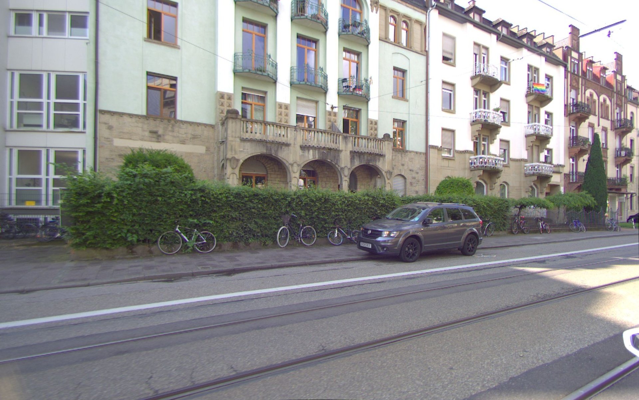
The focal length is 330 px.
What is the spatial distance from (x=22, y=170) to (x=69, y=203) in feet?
42.2

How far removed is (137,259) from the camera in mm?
8539

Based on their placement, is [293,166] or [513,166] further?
[513,166]

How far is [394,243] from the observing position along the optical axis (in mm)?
9427

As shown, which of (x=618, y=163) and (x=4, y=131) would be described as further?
(x=618, y=163)

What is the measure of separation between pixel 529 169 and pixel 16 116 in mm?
36838

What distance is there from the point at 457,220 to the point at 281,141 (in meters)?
9.05

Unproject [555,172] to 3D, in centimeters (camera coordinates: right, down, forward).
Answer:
(2364, -286, 3320)

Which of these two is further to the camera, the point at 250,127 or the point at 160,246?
the point at 250,127

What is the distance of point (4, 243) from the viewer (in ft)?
37.4

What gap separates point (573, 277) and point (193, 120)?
1561 cm

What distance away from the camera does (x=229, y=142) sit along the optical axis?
14814 millimetres

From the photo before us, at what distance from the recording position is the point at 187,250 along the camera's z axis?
9.79m

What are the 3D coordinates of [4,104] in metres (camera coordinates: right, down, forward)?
(-15.80, -4.69, 16.30)

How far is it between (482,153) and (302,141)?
52.3 feet

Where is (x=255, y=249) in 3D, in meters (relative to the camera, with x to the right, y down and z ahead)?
(-2.09, 1.41, 10.29)

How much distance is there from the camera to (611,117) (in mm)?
40611

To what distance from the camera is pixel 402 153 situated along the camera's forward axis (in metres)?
22.9

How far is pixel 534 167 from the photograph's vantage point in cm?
2928

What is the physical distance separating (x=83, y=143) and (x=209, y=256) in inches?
486

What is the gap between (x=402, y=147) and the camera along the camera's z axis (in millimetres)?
22786

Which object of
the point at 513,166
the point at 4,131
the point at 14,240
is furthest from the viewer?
the point at 513,166

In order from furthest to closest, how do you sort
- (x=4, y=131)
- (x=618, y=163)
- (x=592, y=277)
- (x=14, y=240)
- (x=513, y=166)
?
(x=618, y=163) → (x=513, y=166) → (x=4, y=131) → (x=14, y=240) → (x=592, y=277)
